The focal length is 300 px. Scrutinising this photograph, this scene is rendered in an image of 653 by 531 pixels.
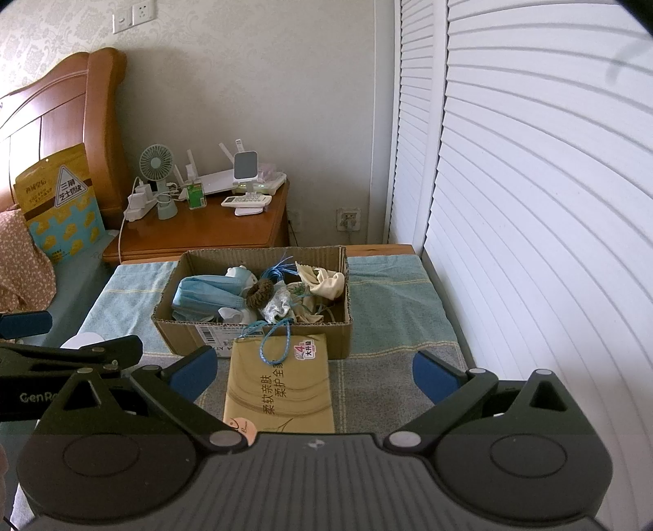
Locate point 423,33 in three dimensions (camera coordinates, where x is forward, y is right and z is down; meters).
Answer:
(0.450, 0.225, -0.522)

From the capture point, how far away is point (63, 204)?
620 mm

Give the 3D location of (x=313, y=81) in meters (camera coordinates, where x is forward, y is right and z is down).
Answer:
(0.767, -0.009, -0.598)

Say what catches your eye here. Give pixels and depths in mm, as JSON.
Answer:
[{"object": "wooden nightstand", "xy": [212, 229], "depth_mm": 711}, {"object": "brown scrunchie", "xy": [260, 293], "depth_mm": 338}, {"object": "cardboard box", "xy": [184, 331], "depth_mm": 313}, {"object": "gold tissue pack", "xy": [282, 388], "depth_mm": 252}, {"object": "cream cloth", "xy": [325, 282], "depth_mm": 346}]

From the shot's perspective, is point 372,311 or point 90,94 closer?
point 372,311

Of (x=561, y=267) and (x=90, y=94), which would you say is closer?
(x=561, y=267)

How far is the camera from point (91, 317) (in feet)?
1.332

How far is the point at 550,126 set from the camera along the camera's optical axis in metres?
0.167

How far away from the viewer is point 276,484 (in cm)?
4.4

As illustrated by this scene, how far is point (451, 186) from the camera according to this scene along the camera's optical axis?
15.55 inches

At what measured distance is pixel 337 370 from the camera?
1.079 ft

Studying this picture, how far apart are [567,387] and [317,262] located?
0.331m

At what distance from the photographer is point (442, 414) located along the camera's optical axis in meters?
0.063

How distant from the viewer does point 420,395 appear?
290 mm

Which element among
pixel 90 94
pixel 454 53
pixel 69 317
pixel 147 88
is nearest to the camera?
pixel 454 53

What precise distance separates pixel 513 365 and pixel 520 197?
0.540 feet

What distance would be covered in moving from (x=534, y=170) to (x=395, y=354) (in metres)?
0.249

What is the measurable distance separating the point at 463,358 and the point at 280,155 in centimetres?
82.4
